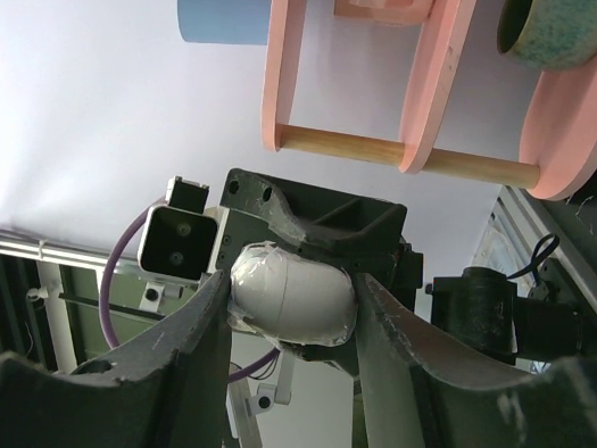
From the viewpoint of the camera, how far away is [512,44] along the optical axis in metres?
0.477

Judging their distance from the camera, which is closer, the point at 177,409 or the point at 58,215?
the point at 177,409

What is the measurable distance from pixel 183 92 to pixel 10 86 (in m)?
0.286

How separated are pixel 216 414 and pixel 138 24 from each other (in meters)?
0.663

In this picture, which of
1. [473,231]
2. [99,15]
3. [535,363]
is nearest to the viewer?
[535,363]

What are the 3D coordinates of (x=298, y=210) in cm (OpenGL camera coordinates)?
(0.0, 0.7, -22.6)

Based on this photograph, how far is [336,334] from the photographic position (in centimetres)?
13.0

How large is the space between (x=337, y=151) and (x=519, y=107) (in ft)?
0.982

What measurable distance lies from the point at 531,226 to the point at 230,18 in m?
0.469

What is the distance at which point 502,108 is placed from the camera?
64.2 centimetres

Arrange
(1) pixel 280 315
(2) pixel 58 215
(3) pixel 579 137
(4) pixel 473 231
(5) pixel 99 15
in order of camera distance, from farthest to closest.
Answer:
1. (2) pixel 58 215
2. (4) pixel 473 231
3. (5) pixel 99 15
4. (3) pixel 579 137
5. (1) pixel 280 315

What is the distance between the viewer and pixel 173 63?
657 millimetres

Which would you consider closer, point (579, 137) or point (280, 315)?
point (280, 315)

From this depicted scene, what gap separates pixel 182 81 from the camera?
67.1cm

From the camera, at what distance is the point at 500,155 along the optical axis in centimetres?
68.1

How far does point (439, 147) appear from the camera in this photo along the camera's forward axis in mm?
685

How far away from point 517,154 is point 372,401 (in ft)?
2.224

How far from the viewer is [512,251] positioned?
636 mm

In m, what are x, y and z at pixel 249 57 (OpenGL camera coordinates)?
(-0.071, 0.241, -0.641)

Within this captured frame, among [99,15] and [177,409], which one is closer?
[177,409]

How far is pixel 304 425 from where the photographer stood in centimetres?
245.6

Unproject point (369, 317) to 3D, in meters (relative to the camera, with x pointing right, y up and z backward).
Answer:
(0.017, -0.023, -0.108)

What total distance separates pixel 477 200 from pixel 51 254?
77.9cm
